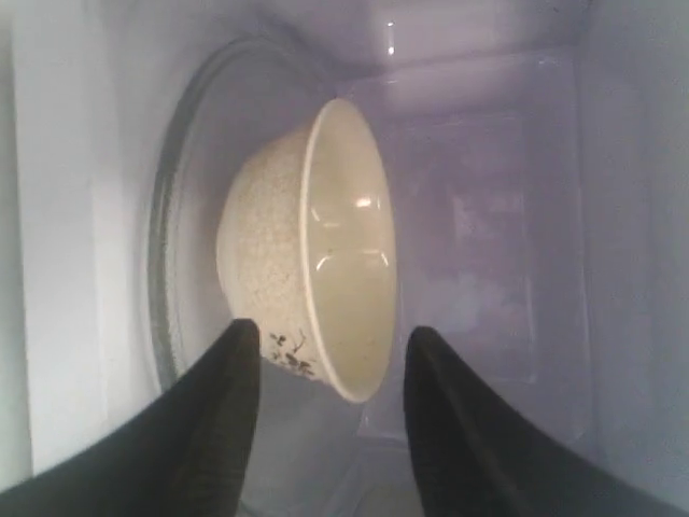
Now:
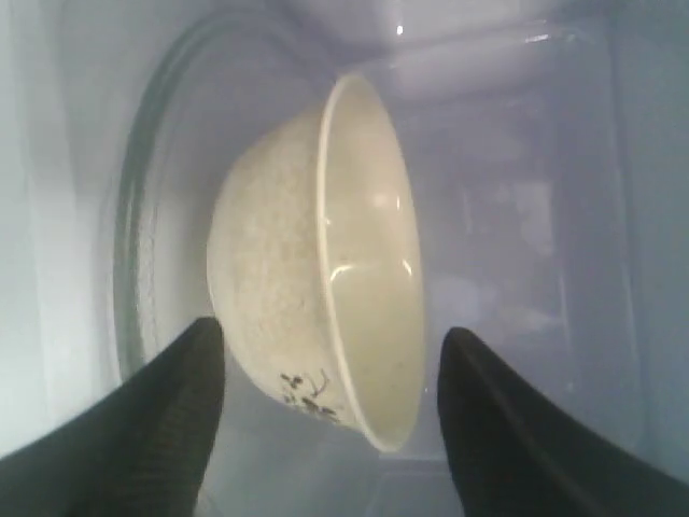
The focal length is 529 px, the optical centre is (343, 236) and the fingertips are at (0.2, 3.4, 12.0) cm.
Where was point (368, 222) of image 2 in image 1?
[352, 219]
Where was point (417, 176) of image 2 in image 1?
[407, 179]
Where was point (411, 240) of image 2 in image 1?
[388, 236]
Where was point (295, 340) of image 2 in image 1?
[282, 307]
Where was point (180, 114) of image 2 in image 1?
[203, 124]
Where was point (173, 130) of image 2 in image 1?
[197, 138]
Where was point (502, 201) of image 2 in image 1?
[484, 206]
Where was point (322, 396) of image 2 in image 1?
[300, 352]
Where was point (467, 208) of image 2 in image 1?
[455, 210]
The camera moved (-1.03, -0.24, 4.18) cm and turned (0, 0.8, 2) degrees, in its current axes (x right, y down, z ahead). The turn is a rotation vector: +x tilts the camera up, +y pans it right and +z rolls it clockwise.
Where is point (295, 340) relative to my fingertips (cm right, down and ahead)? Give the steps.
In image 1: (282, 307)
Lens distortion: small
Corrected for the turn = (282, 307) rotated by (0, -0.8, -2) degrees = (277, 309)
Disparity in y = 309 - 340 = -31 px
Pixels from centre = 309 - 236 = 73 px
Depth = (focal length * move down - pixels from centre * move ahead) / disparity = (529 * (-0.24) - 73 * 4.18) / (-31) = (-126.96 - 305.14) / (-31) = -432.1 / (-31) = 13.9 cm
Right of the camera = (x - centre x) * depth / focal length = (295 - 343) * 13.9 / 529 = -1.3 cm
Down from the camera = (y - centre y) * depth / focal length = (340 - 236) * 13.9 / 529 = 2.7 cm
Offset = (right, down, depth) - fingertips = (-1.3, 2.7, 13.9) - (0.2, 3.4, 12.0) = (-1.5, -0.7, 1.9) cm
Is that point where the fingertips would close? no
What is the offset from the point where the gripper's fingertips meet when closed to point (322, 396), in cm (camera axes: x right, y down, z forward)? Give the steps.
In image 1: (300, 352)
Lens distortion: small
Corrected for the turn = (300, 352) rotated by (0, -0.8, -2) degrees = (297, 354)
Disparity in y = 354 - 396 = -42 px
Pixels from centre = 354 - 236 = 118 px
Depth = (focal length * move down - pixels from centre * move ahead) / disparity = (529 * (-0.24) - 118 * 4.18) / (-42) = (-126.96 - 493.24) / (-42) = -620.2 / (-42) = 14.8 cm
Right of the camera = (x - centre x) * depth / focal length = (322 - 343) * 14.8 / 529 = -0.6 cm
Down from the camera = (y - centre y) * depth / focal length = (396 - 236) * 14.8 / 529 = 4.5 cm
Offset = (right, down, depth) - fingertips = (-0.6, 4.5, 14.8) - (0.2, 3.4, 12.0) = (-0.8, 1.1, 2.8) cm
Is that point where the fingertips would close? no
